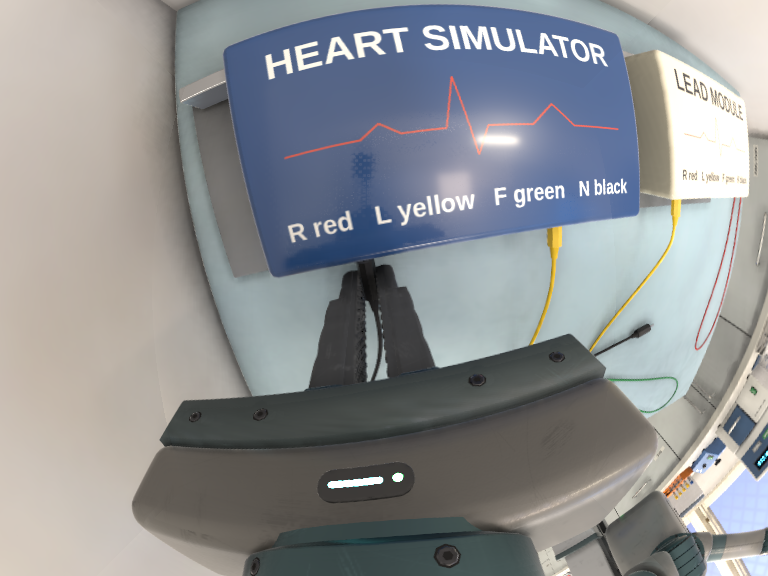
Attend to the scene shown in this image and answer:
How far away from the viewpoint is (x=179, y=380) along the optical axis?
17.9 centimetres

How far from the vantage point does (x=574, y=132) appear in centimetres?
12.3

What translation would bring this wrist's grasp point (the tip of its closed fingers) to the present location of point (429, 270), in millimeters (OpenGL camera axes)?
(48, 12, -40)

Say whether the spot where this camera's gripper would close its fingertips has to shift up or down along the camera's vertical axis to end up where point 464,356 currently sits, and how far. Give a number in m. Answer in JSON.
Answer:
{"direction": "down", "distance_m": 0.073}

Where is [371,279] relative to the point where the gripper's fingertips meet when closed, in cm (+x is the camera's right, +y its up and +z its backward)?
(0.1, 0.2, 1.2)

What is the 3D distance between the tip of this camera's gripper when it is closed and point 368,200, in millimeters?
84

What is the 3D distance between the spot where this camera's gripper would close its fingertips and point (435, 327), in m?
0.094

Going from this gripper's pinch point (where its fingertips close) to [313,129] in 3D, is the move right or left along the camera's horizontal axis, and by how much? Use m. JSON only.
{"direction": "left", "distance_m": 0.022}

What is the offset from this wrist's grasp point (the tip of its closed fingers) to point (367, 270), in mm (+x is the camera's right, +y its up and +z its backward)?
(-1, 8, 15)

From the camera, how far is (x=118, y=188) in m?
0.128

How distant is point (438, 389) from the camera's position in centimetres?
7.0

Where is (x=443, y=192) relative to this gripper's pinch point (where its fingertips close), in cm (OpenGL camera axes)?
(3.8, 4.2, 7.4)

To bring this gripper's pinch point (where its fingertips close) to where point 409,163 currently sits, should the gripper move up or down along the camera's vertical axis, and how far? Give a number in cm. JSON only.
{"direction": "up", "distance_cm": 5.4}

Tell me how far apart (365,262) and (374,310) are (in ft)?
0.120

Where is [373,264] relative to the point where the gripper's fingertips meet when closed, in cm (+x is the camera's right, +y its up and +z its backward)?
(0.3, 1.2, 1.3)

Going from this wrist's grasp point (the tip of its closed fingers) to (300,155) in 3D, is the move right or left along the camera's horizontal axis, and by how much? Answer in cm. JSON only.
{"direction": "left", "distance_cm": 2.9}

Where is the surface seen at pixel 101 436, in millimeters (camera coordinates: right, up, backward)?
(-152, -80, -92)

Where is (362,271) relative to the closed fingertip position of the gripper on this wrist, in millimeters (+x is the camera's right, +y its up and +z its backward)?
(-4, 8, 14)
